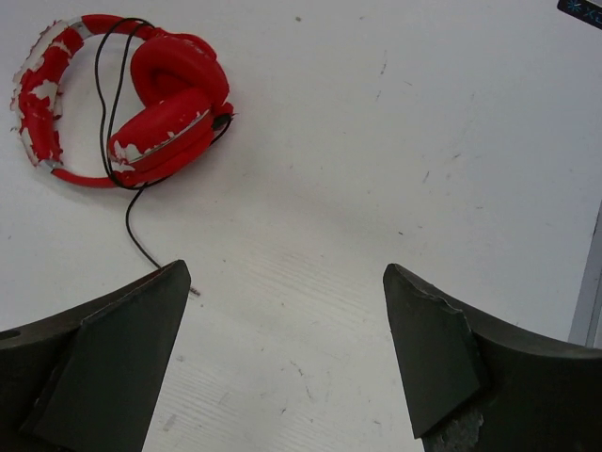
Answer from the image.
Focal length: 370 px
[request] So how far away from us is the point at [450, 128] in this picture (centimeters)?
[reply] 39.5 centimeters.
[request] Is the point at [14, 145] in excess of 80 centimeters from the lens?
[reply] No.
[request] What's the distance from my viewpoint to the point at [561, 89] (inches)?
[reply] 16.6 inches.
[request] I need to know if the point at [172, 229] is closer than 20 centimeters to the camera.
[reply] No.
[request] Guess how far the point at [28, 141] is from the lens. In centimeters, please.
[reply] 32.2 centimeters.
